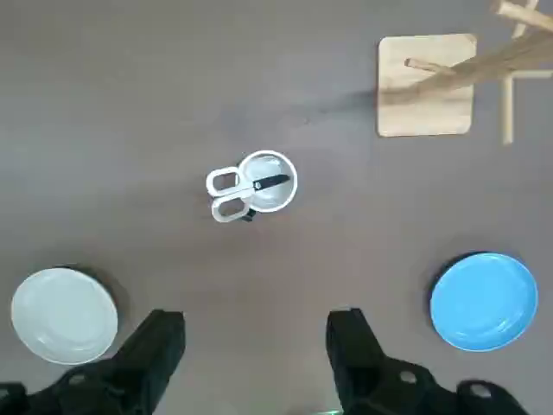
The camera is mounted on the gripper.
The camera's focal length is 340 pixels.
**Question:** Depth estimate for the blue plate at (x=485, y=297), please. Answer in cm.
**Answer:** Approximately 63.7 centimetres.

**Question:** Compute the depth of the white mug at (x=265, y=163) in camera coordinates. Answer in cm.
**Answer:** 57.9 centimetres or so.

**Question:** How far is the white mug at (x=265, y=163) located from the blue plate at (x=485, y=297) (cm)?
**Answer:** Around 49.1 centimetres, point to point.

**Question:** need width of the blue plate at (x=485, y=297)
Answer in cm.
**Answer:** Approximately 19.9 centimetres.

